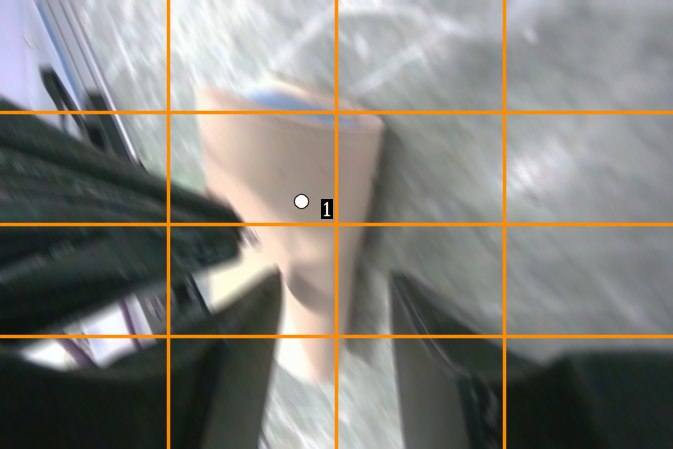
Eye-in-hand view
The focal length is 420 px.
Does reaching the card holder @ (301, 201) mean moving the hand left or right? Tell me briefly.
It's left for the card holder @ (301, 201).
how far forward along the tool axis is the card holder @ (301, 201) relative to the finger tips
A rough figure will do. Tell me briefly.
Roughly 0.01 m.
